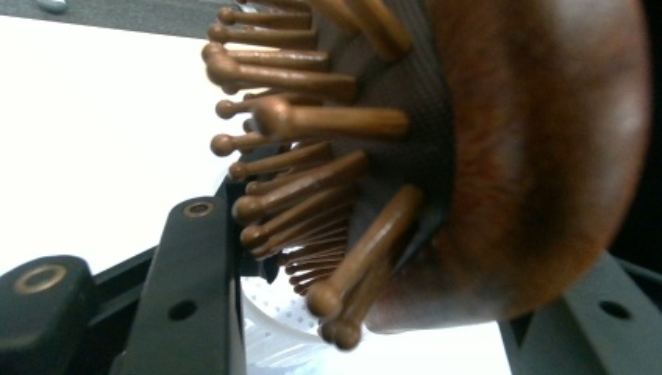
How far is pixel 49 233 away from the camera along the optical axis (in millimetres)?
177

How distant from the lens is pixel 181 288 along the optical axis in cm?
6.2

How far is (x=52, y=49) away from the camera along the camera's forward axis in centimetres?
24.7

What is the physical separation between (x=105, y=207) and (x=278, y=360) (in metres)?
0.135

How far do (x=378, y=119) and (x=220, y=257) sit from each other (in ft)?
0.138

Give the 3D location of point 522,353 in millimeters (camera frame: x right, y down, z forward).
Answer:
(42, 36, 73)

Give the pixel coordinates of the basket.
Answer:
(281, 328)

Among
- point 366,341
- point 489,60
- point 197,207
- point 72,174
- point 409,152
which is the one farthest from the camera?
point 366,341

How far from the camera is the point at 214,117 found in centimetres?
28.1

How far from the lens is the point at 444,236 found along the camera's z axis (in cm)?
6.0

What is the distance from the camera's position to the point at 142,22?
118.8cm

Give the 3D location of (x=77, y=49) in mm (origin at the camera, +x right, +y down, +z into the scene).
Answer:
(-194, -106, 257)

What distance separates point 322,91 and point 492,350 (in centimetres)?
30.1

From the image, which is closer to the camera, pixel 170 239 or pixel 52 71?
pixel 170 239

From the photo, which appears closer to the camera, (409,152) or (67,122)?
(409,152)

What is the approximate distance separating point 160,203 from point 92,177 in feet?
0.135

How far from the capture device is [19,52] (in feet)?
0.764

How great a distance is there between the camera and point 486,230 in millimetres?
52

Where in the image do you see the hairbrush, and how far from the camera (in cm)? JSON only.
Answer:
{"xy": [539, 157], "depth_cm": 4.4}
